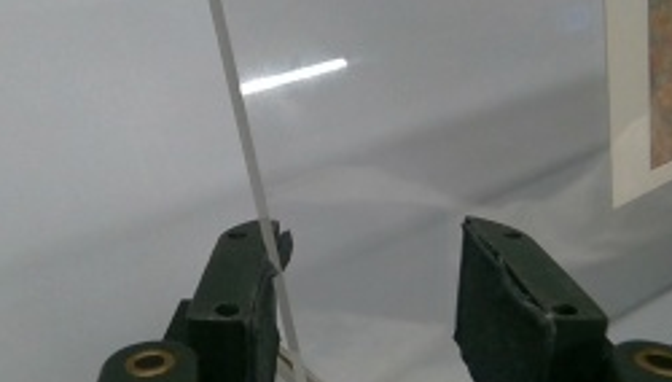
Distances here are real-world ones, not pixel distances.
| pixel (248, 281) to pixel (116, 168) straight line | 13.4 centimeters |
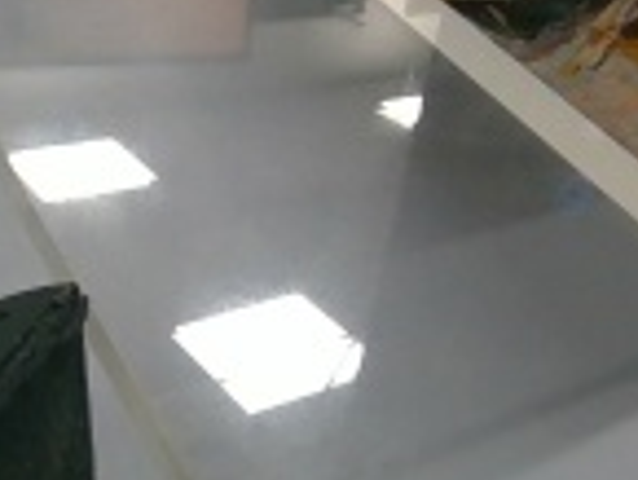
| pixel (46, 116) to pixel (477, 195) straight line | 9.1 centimeters |
